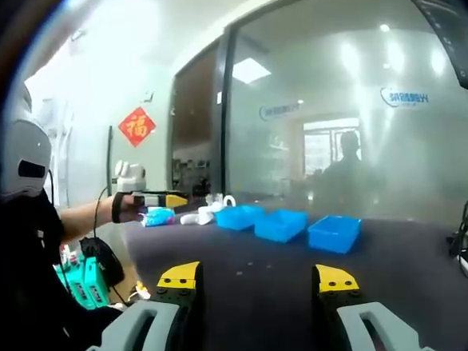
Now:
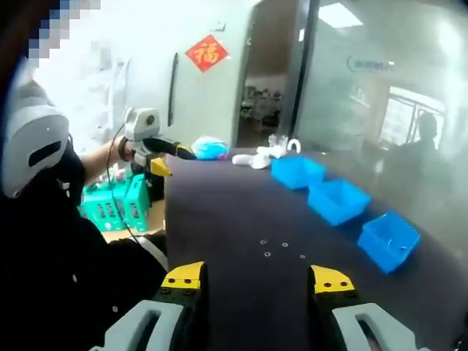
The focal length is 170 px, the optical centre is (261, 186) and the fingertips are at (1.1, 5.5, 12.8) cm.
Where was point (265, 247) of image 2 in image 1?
[236, 269]
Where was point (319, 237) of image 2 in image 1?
[275, 252]
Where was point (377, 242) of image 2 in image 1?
[325, 235]
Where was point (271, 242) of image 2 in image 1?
[237, 265]
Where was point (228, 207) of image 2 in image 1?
[192, 252]
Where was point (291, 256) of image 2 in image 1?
[259, 269]
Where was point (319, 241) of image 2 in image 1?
[276, 254]
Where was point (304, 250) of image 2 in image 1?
[268, 262]
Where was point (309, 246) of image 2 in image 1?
[270, 258]
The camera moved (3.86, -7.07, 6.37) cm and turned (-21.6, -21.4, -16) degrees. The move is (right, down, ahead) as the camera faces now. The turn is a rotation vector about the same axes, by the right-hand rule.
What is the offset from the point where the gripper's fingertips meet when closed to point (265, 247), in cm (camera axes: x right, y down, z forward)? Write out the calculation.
In image 1: (236, 269)
Lens distortion: too large to triangulate
Estimated depth ≈ 29.1 cm
Right of the camera ≈ 0.8 cm
Down from the camera ≈ 10.9 cm
From the fingertips = (right, down, depth) - fingertips = (0.8, 10.9, 29.1) - (1.1, 5.5, 12.8) = (-0.3, 5.4, 16.3) cm
If I closed now, would that point be between the fingertips? no
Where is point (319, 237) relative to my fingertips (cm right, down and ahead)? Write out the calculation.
In image 1: (275, 252)
Lens distortion: small
Corrected for the turn = (275, 252) rotated by (21.6, 21.4, 16) degrees = (329, 198)
Shift in y = 198 - 237 = -39 px
Pixels from centre = 198 - 186 = 12 px
Depth = (focal length * move down - pixels from centre * move ahead) / shift = (170 * (-7.07) - 12 * 6.37) / (-39) = (-1201.9 - 76.44) / (-39) = -1278.34 / (-39) = 32.8 cm
Right of the camera ≈ 12.0 cm
Down from the camera ≈ 10.6 cm
From the fingertips = (right, down, depth) - fingertips = (12.0, 10.6, 32.8) - (1.1, 5.5, 12.8) = (10.9, 5.1, 20.0) cm
If I closed now, would that point be between the fingertips? no
